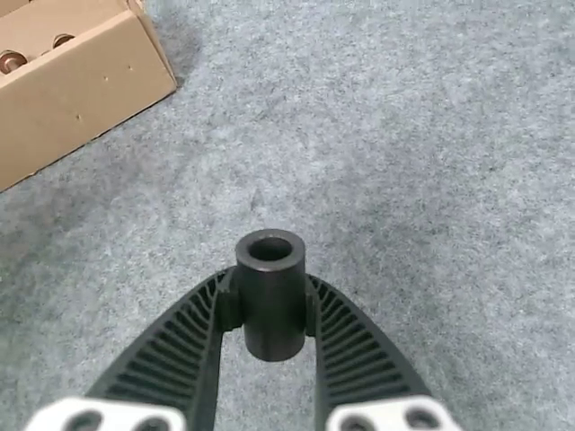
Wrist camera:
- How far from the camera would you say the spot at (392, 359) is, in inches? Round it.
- roughly 4 in
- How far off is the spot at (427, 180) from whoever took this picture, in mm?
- roughly 249 mm
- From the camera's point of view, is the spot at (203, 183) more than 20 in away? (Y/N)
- N
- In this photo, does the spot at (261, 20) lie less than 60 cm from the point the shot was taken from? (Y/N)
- Y
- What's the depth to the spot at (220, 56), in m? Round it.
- roughly 0.31 m
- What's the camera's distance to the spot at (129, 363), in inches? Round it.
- roughly 3 in
